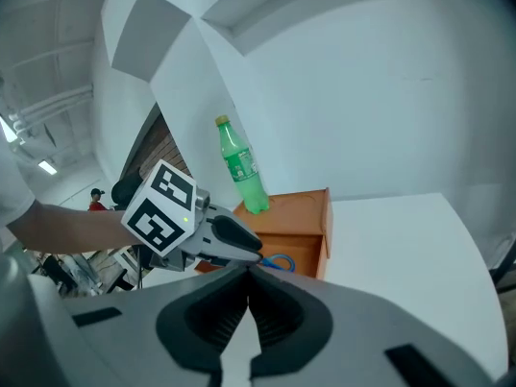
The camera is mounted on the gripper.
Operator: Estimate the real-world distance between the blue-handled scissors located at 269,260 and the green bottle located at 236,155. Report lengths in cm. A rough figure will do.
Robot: 23 centimeters
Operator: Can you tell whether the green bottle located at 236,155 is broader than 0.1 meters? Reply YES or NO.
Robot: NO
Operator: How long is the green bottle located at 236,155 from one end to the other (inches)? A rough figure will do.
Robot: 9 inches
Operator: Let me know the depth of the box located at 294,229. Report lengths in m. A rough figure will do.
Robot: 0.26 meters
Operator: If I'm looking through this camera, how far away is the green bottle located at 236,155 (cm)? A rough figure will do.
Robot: 30 centimeters
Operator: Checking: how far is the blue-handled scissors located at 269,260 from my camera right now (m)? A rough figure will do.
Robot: 0.28 meters
